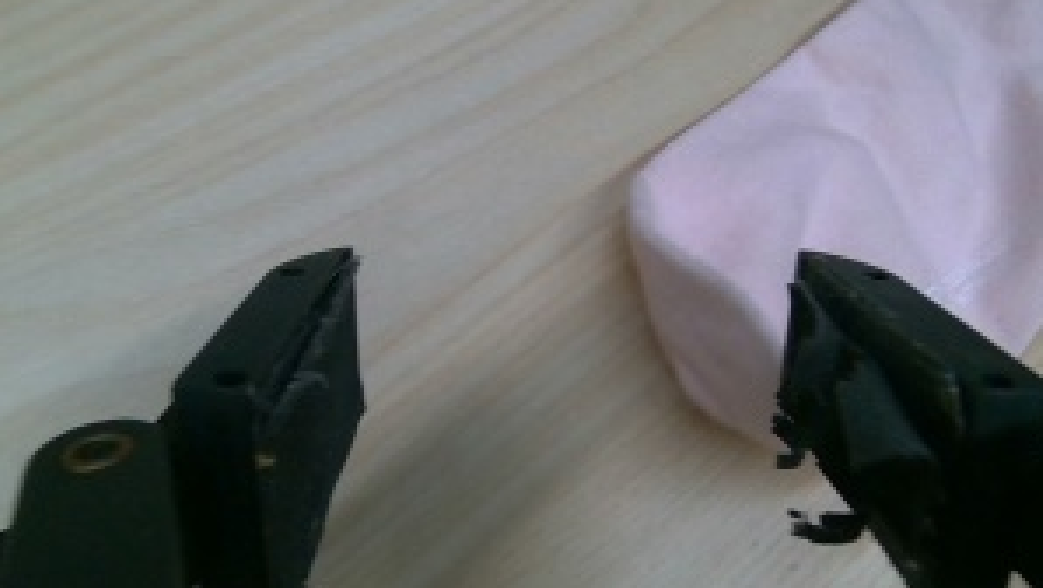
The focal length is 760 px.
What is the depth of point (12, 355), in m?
0.120
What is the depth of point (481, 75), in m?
0.158
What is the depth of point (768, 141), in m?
0.160
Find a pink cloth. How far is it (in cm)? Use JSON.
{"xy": [946, 152], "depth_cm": 17.5}
